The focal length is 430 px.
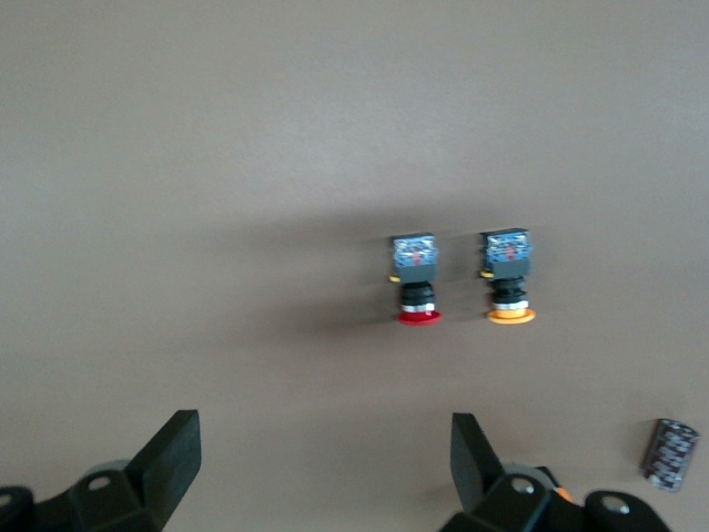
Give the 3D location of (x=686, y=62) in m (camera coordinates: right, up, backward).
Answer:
(0.275, 0.169, -0.352)

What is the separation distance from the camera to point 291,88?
0.357 metres

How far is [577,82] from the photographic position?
35.5cm

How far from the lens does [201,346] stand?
0.403 m

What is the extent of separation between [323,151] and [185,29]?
14.7 cm

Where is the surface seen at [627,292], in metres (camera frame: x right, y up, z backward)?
(0.252, -0.024, -0.392)

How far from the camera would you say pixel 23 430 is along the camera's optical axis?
42.0 cm

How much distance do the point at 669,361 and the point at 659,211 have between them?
0.147 metres

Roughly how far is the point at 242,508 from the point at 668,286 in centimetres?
46.8

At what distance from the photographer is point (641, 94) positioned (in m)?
0.357

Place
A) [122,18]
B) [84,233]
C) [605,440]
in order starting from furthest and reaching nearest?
1. [605,440]
2. [84,233]
3. [122,18]

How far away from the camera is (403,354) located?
404 mm

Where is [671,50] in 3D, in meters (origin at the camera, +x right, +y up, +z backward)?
(0.262, 0.178, -0.350)

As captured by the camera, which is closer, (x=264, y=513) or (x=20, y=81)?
(x=20, y=81)

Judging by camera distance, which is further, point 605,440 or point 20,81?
point 605,440

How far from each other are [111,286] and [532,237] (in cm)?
38.3

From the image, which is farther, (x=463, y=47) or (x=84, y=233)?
(x=84, y=233)

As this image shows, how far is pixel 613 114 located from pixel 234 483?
494mm

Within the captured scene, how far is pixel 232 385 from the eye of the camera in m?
0.410

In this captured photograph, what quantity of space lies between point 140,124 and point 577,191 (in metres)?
0.381

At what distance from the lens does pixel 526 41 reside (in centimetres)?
34.9

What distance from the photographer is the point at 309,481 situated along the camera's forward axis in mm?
431

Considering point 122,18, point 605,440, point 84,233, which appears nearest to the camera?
point 122,18
